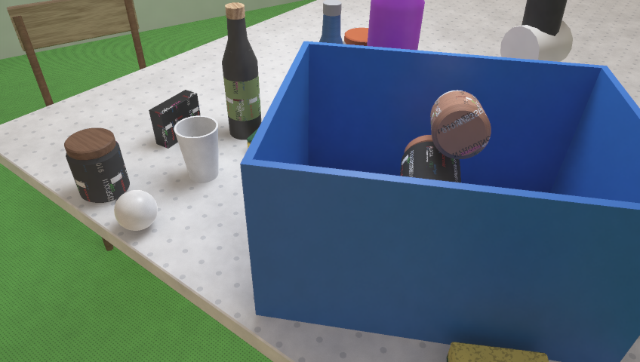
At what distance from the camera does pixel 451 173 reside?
1.829ft

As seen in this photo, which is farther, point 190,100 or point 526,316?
point 190,100

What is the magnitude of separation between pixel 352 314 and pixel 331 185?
0.598 feet

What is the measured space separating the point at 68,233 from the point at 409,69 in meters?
1.784

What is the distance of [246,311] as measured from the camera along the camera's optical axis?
0.558 metres

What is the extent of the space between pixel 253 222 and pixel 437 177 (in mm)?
221

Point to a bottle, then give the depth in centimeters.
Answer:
[241, 76], 77.8 centimeters

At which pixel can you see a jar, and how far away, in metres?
(96, 164), 0.662 metres

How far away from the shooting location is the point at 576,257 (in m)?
0.421

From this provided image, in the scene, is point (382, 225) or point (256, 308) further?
point (256, 308)

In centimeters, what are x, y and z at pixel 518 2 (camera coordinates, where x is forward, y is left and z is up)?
(154.1, -65.1, 58.7)

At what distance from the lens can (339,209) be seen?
433 mm

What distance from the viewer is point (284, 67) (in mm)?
1105

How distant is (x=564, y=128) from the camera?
66.0 cm

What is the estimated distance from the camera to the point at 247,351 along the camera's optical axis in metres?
1.531

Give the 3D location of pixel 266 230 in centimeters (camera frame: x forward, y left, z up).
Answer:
(46.6, 5.4, -4.9)

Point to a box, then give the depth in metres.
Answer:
(172, 115), 0.808 metres

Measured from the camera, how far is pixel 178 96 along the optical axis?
0.835m

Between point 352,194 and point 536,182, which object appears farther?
point 536,182

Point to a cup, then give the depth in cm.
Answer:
(199, 147), 70.2 cm

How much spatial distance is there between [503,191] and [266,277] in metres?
0.259
